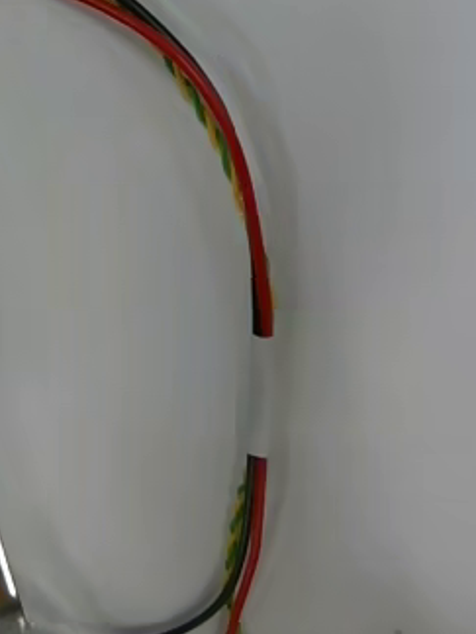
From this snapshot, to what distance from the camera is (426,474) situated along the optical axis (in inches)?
5.74

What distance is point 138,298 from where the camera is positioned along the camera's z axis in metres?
0.143

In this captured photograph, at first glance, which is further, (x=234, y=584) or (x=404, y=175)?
(x=234, y=584)

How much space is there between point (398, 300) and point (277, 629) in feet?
0.247

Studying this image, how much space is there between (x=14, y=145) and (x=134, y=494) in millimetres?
71

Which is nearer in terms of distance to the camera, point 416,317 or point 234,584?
point 416,317

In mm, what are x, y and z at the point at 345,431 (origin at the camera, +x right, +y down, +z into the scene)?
(20, 22, 146)

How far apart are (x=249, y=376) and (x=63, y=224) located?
0.044 m

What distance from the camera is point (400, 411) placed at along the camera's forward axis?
0.468 feet

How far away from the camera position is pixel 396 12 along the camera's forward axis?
12.2cm

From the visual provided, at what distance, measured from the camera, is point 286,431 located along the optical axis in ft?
0.484

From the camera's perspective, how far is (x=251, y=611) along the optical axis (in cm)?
16.1

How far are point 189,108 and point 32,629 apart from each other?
0.117 m

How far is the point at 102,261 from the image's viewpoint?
0.142 meters

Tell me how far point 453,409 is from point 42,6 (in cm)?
10.1

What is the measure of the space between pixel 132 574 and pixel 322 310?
0.070 meters

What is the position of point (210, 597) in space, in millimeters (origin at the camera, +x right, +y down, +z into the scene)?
(-6, 59, 161)

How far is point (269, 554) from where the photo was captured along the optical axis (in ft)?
0.512

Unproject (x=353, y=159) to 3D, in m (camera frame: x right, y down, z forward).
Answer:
(0.019, -0.027, 0.130)

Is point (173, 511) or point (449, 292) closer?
point (449, 292)

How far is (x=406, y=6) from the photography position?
121 millimetres
